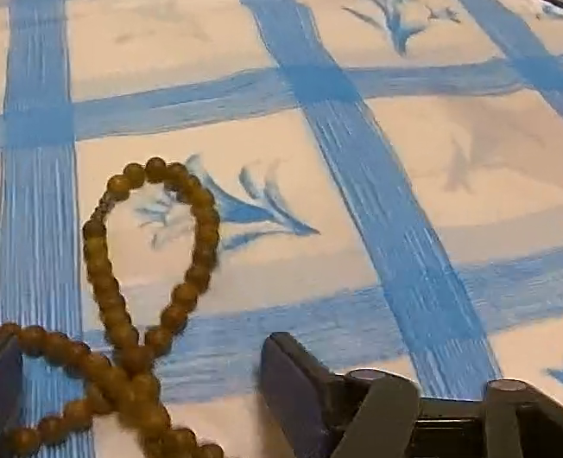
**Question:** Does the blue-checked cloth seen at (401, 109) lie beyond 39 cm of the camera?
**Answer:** No.

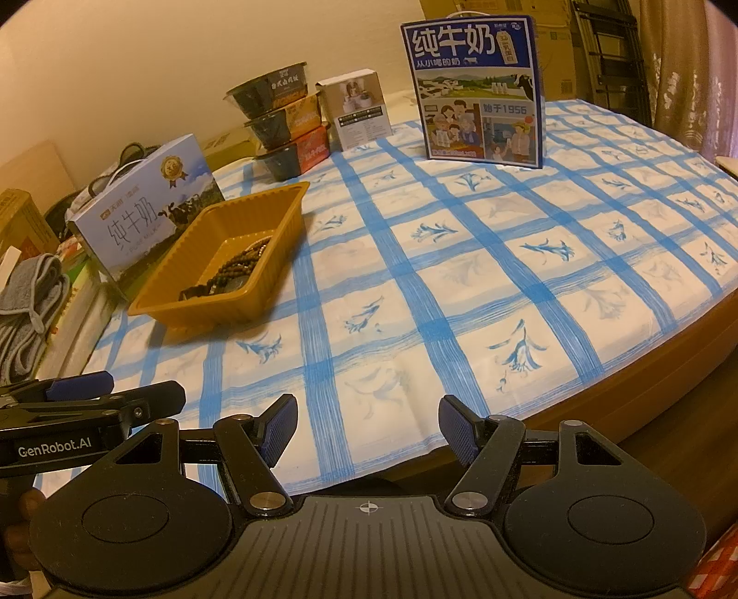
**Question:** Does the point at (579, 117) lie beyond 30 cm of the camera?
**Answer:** Yes.

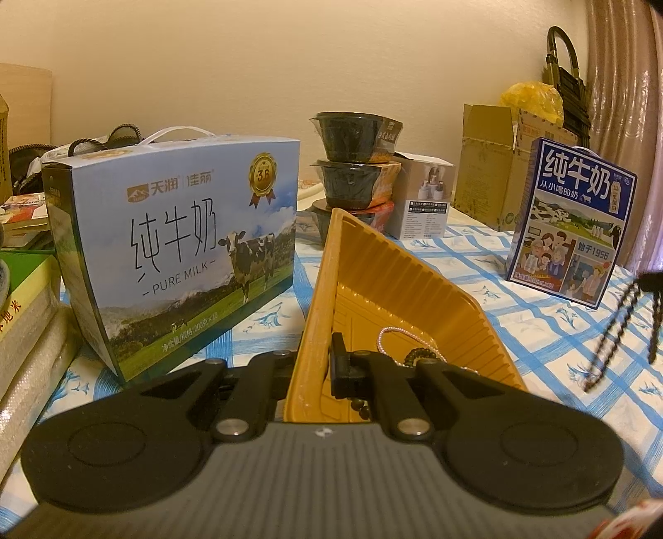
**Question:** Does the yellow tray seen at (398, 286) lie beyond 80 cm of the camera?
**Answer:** No.

